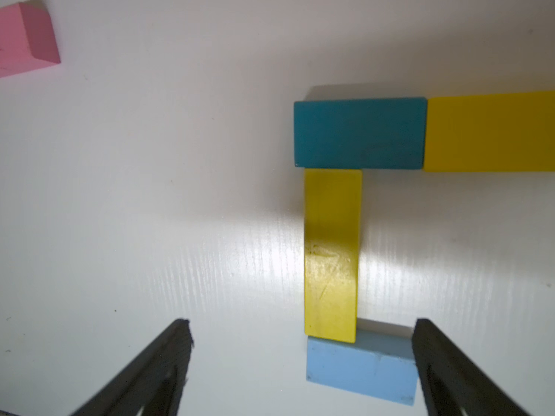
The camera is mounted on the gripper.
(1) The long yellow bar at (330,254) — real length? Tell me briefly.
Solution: I'd say 89 millimeters.
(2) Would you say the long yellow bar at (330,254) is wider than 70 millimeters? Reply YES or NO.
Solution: NO.
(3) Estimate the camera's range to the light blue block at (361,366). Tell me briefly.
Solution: I'd estimate 140 millimeters.
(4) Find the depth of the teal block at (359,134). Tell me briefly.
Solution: Its depth is about 118 millimeters.
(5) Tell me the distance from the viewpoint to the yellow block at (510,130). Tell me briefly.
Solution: The yellow block at (510,130) sits about 105 millimeters away.
